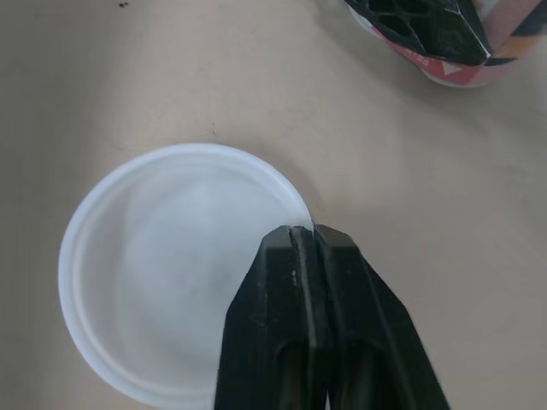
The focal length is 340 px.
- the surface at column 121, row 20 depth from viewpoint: 126mm
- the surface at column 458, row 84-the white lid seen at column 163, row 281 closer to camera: the white lid seen at column 163, row 281
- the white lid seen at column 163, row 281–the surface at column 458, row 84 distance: 122mm
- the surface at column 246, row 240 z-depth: 104mm
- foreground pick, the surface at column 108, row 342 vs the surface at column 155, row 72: the surface at column 108, row 342
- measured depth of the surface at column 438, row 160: 123mm
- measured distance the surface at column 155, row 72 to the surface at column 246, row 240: 71mm
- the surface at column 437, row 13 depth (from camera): 97mm
